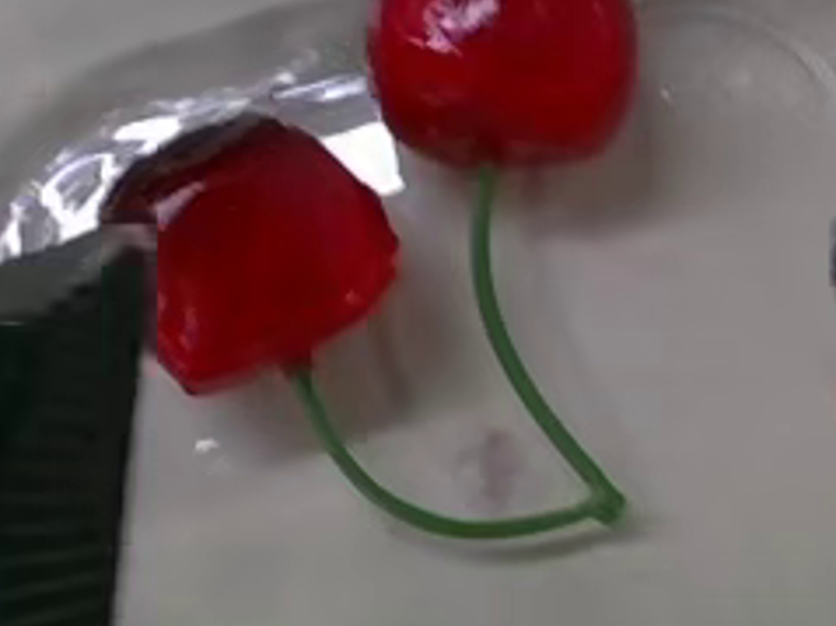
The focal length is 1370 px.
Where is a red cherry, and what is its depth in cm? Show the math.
Location: (501, 40)
Endpoints: (369, 34), (634, 34)
Size in the image = 634 - 369 = 265 px
Real size ≈ 3.0 cm
Depth = focal length * real size / size in the image = 1370 * 3.0 / 265 = 15.5 cm
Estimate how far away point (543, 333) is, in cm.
15.9
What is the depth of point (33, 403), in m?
0.07
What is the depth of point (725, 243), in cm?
16.0
